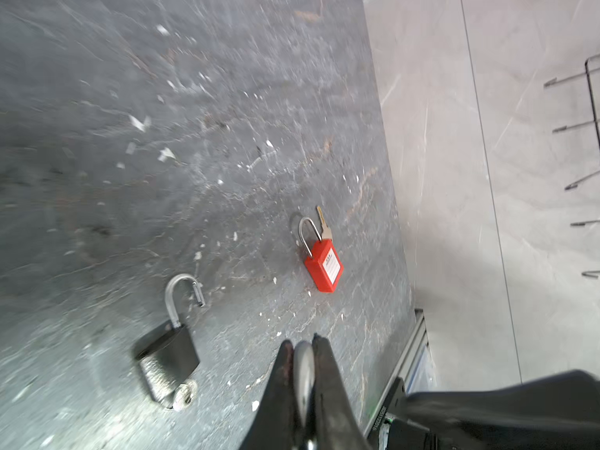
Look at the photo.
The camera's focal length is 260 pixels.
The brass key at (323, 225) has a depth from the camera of 13.4 in.
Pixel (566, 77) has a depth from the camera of 16.9 in.
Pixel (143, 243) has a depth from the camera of 6.8 in.
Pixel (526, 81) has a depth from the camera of 18.2 in.
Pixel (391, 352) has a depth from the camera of 18.7 in.
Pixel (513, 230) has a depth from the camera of 20.3 in.
